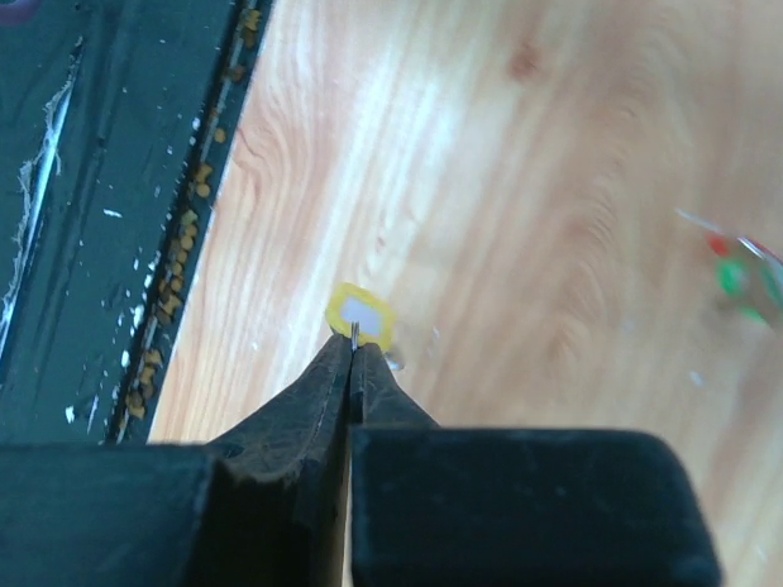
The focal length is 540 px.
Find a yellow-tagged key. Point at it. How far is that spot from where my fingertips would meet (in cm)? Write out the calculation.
Where the fingertips would meet: pixel (353, 351), depth ≈ 14.9 cm
Yellow-tagged key: pixel (356, 306), depth ≈ 25.6 cm
Ahead = object depth - fingertip depth = 25.6 - 14.9 = 10.7 cm
Right of the fingertips ≈ -0.3 cm
Down from the fingertips ≈ -0.8 cm
Total distance = sqrt(ahead^2 + right^2 + down^2) = sqrt(10.7^2 + (-0.3)^2 + (-0.8)^2) = 10.7 cm
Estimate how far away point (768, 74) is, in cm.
23.0
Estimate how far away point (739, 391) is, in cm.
24.5
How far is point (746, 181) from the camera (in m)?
0.235
